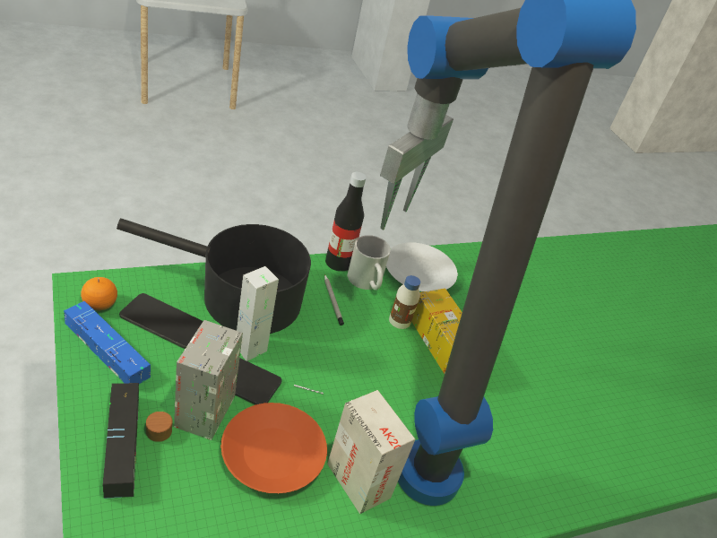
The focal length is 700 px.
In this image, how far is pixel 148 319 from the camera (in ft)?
4.28

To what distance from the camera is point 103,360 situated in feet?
3.99

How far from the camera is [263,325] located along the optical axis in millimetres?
1249

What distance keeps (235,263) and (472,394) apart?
645 mm

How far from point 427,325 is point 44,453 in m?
1.03

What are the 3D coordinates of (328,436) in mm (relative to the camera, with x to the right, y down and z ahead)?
(-52, 287, 1197)

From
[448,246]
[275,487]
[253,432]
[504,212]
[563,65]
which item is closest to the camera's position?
[563,65]

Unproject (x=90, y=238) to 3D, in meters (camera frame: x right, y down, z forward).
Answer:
(-0.898, -0.103, 2.333)

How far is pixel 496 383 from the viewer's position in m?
1.37

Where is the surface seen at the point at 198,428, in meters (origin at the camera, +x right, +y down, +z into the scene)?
(-0.260, 0.258, 1.134)

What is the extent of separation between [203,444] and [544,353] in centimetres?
72.4

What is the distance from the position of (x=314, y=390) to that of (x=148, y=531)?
37.2 cm

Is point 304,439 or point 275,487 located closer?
point 275,487

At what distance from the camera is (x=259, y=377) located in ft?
4.11

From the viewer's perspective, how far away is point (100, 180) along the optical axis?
2.57 meters

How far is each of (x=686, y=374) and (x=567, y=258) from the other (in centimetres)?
38.9

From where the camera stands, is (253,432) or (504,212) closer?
(504,212)

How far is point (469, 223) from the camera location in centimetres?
283.0

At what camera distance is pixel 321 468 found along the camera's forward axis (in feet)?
3.67

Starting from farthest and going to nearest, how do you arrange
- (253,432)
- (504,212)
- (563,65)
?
(253,432), (504,212), (563,65)

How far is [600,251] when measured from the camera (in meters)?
1.78

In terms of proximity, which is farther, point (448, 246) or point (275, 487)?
point (448, 246)

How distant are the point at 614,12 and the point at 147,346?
939mm
